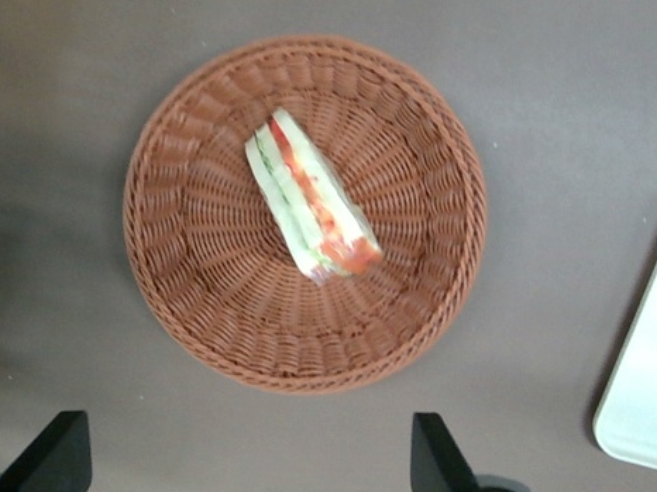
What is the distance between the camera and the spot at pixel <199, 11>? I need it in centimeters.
46.4
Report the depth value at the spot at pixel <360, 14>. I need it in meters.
0.465
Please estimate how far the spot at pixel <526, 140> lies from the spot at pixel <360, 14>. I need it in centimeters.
18.0
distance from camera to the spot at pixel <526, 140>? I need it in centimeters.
48.5
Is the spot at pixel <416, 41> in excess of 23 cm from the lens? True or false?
true
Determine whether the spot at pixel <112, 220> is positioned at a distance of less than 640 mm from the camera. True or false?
true
